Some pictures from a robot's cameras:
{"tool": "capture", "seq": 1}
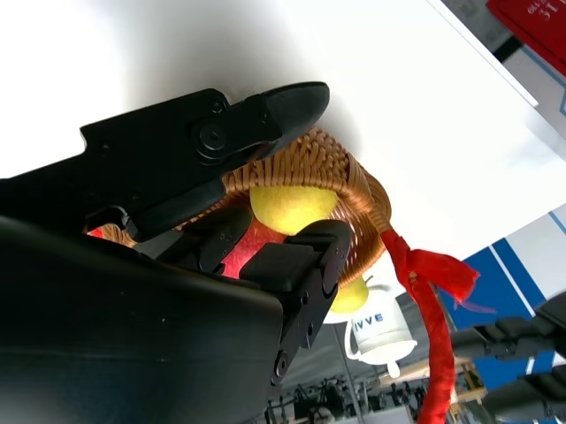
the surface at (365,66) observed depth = 23.4cm
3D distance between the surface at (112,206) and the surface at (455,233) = 52.6cm
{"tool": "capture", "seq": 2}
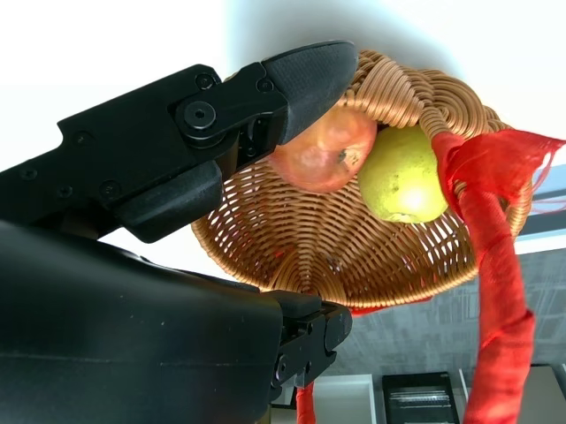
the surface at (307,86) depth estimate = 9.2cm
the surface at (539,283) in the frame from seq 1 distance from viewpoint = 83.0cm
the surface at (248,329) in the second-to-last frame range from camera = 7.9cm
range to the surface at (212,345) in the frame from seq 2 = 6.7cm
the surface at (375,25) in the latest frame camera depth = 20.2cm
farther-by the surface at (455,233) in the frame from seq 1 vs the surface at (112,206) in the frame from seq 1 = 44.2cm
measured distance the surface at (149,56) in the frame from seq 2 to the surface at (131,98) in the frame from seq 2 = 17.5cm
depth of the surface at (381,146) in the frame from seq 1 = 30.8cm
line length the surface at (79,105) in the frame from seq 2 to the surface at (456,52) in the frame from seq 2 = 25.9cm
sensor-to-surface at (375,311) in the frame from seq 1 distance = 49.1cm
